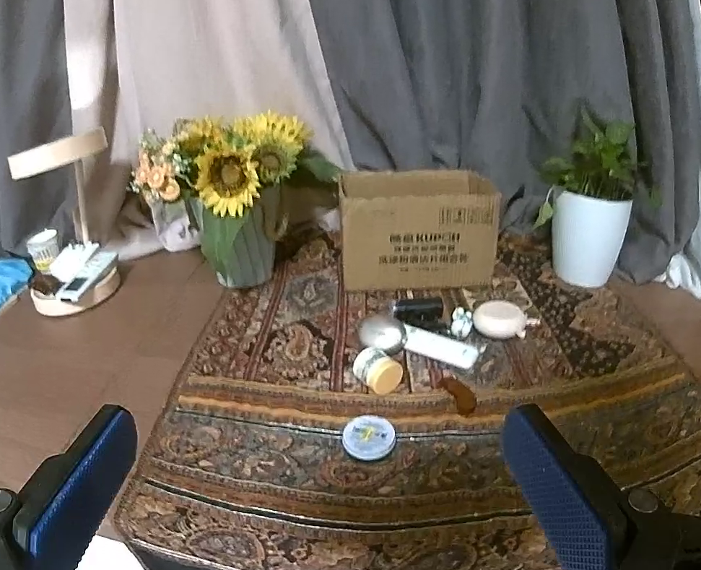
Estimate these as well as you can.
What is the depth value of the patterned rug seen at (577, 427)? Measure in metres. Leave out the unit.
0.394

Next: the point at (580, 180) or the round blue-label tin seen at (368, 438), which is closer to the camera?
round blue-label tin seen at (368, 438)

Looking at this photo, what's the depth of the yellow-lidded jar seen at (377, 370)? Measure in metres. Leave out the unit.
0.449

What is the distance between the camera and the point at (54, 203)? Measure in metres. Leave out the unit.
0.797

